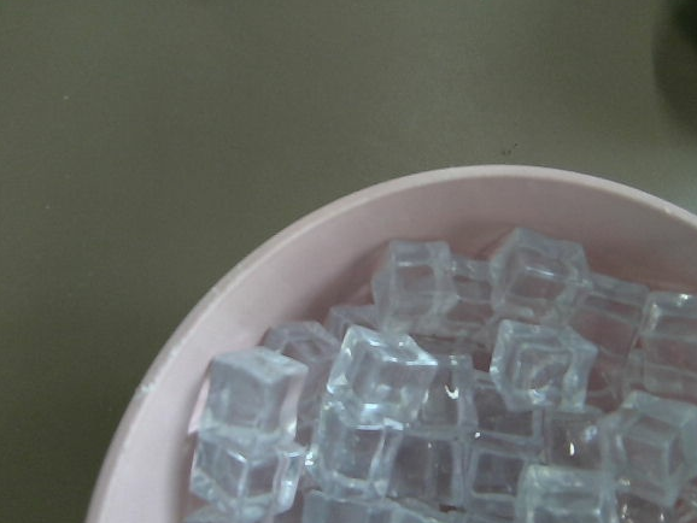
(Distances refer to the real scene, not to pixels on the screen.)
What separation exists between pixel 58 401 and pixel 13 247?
0.068 meters

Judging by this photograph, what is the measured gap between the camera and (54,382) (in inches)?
8.71

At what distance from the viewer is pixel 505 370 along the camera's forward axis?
170mm

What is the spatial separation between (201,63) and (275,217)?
0.086m

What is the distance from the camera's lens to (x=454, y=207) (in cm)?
15.9

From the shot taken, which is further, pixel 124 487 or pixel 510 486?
pixel 510 486

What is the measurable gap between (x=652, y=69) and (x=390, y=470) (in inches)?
9.76

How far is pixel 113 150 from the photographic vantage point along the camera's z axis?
25.2cm

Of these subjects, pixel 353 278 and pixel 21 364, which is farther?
pixel 21 364

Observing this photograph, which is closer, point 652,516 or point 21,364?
point 652,516

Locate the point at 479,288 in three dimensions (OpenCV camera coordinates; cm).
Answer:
(4.1, 0.9, 17.4)

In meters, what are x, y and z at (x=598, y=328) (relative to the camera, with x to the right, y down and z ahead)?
(0.077, 0.021, 0.169)

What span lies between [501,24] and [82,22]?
0.677 feet

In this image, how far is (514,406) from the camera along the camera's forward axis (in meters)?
0.168

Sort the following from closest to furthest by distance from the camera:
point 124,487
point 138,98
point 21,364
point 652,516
point 124,487, point 652,516, point 21,364, point 138,98

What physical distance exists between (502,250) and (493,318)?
0.85 inches

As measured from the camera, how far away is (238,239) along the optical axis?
244 mm

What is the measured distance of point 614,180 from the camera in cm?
26.2

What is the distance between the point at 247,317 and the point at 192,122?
13.9cm

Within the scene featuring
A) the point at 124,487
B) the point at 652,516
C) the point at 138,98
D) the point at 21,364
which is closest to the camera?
the point at 124,487

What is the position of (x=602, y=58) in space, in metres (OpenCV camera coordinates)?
(0.130, -0.104, 0.283)

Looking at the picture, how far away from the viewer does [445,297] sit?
171 mm

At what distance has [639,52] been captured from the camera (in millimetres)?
285
